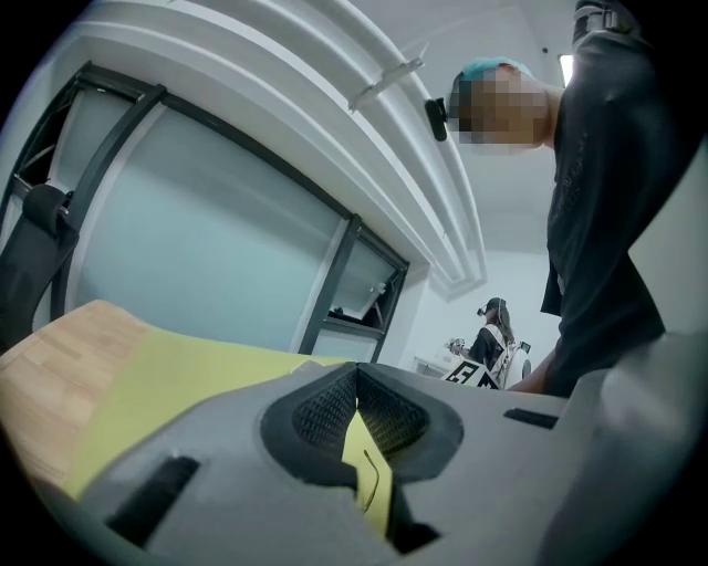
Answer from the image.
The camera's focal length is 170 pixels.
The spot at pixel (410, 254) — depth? Around 1.68 m.
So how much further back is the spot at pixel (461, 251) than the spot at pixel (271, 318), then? 0.51 m more distance.
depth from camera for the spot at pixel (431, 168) Around 0.89 m.
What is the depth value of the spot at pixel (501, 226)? Close to 2.06 m.
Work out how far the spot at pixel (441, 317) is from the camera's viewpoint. 2.26 m or so.
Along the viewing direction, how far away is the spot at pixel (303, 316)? About 1.21 m.
